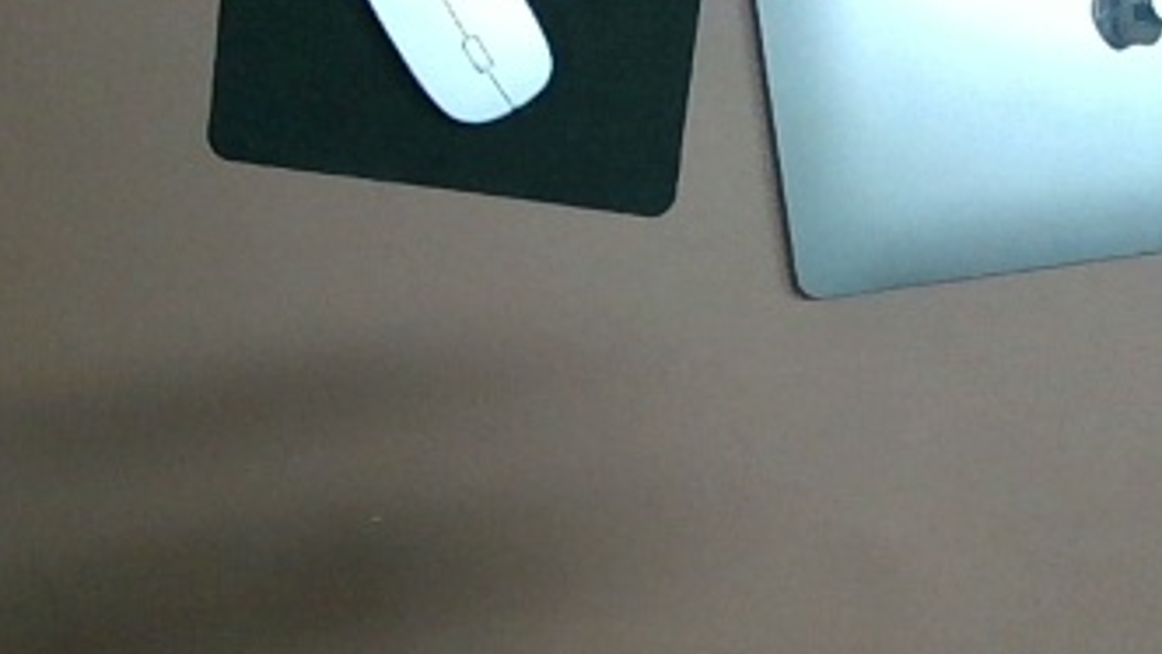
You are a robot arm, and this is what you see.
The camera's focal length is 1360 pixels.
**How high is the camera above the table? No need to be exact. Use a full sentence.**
The lens's height over the table is 58 centimetres.

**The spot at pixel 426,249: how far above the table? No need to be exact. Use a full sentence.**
The spot at pixel 426,249 is 0 centimetres above the table.

